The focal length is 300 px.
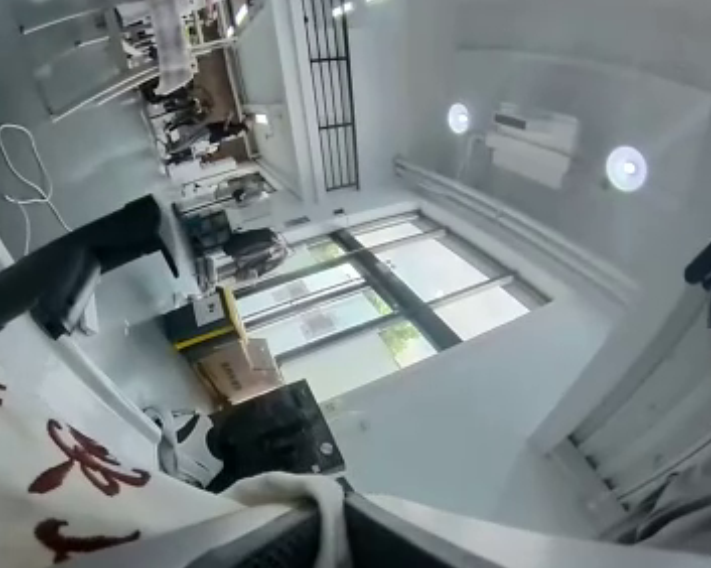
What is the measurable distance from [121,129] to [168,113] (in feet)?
10.235

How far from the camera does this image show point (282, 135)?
599.5cm

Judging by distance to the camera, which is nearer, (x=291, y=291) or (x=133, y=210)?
(x=133, y=210)

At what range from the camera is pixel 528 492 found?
69.54 inches

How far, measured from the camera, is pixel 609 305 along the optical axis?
10.984ft

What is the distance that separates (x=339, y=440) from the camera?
2.218m

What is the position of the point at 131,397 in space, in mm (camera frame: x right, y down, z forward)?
(-998, 468, 1081)

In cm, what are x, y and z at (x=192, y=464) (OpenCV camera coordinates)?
(-68.9, 73.5, 101.6)

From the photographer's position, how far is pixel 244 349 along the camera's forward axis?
239.6 centimetres

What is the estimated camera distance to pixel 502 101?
4500mm

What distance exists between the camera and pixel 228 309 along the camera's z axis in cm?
207.1

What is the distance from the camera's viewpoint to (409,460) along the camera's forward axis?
2.060 metres

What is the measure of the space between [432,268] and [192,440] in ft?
13.655

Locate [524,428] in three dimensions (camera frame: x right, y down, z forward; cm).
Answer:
(145.7, 114.7, 220.0)

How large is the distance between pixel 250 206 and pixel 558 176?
16.794 feet

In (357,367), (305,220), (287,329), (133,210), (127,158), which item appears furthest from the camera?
(305,220)

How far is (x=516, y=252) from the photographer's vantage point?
4319 millimetres

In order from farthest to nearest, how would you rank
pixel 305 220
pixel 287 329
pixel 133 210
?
1. pixel 305 220
2. pixel 287 329
3. pixel 133 210

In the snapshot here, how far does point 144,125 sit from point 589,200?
6053mm

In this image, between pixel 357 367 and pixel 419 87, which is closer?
pixel 357 367

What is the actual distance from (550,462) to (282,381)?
100.28 inches

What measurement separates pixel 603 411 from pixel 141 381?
2.918 m

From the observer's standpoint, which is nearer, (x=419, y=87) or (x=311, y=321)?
(x=311, y=321)
